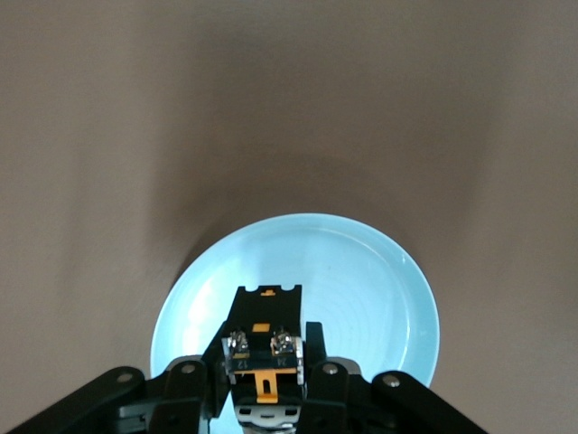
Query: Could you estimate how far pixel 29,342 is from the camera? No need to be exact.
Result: Pixel 29,342 sits 0.21 m from the camera.
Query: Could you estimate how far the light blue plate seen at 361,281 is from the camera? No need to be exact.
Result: The light blue plate seen at 361,281 sits 0.23 m from the camera.
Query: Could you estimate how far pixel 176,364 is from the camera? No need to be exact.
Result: Pixel 176,364 sits 0.12 m from the camera.
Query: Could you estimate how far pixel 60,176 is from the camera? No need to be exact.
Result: Pixel 60,176 sits 0.20 m from the camera.
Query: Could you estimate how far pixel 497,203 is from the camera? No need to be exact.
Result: Pixel 497,203 sits 0.24 m from the camera.
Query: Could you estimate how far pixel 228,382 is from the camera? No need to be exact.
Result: Pixel 228,382 sits 0.13 m from the camera.
